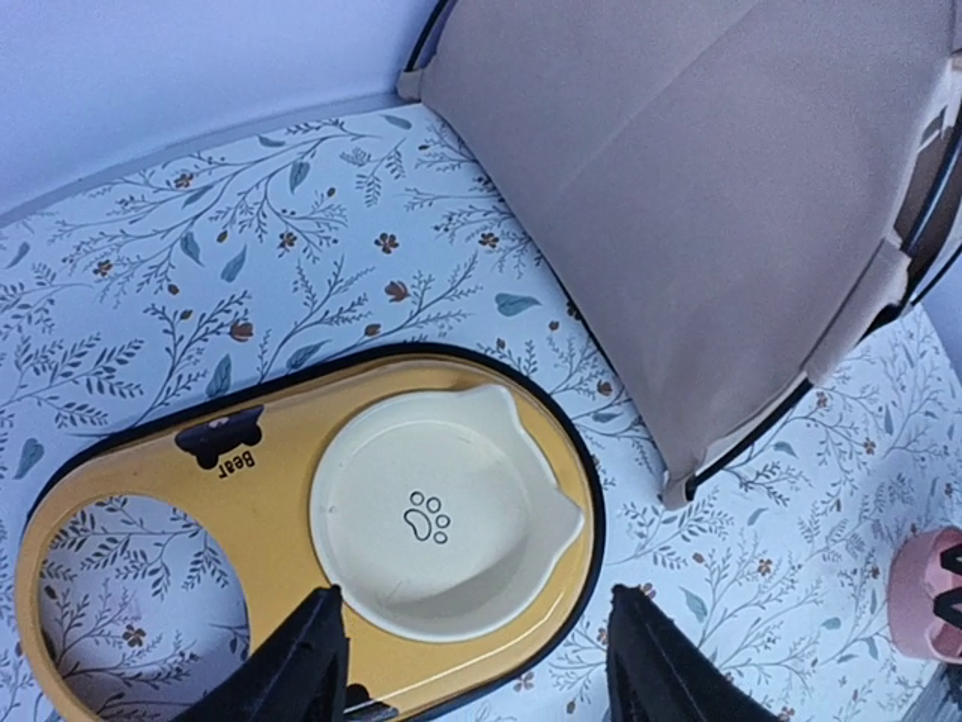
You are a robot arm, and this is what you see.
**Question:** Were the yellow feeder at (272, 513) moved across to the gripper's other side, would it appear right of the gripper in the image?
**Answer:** yes

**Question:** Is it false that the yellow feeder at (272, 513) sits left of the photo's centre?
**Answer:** no

